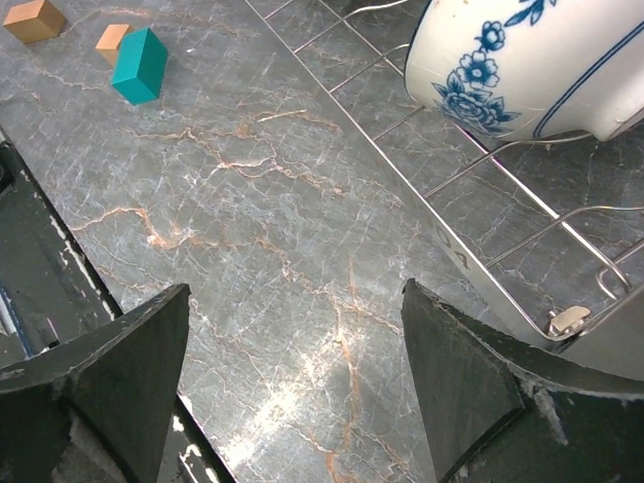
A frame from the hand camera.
> Range to pixel [200, 432]?
About 22.4 cm.
> Range to pixel [444, 381]?
About 10.6 cm.
> Range to pixel [372, 20]?
About 29.4 cm.
